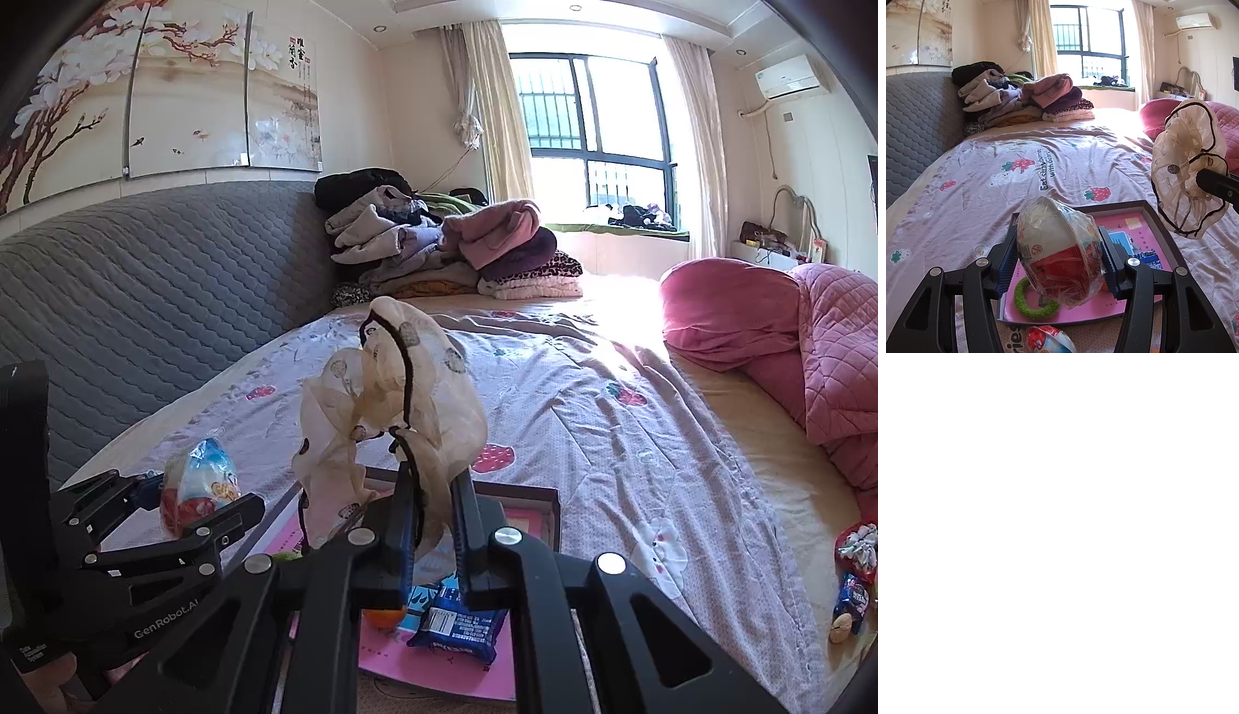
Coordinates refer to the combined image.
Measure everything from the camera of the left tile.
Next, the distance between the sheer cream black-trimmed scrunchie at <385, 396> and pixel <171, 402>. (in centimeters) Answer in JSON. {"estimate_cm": 86.0}
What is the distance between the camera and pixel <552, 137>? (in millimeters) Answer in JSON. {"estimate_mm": 2516}
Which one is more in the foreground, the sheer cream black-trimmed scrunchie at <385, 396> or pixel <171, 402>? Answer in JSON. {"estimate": "sheer cream black-trimmed scrunchie at <385, 396>"}
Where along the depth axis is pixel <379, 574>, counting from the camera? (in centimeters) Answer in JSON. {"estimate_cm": 7.0}
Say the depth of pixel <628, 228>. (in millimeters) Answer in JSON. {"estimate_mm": 2210}
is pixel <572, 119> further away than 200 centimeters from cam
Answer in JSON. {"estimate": true}
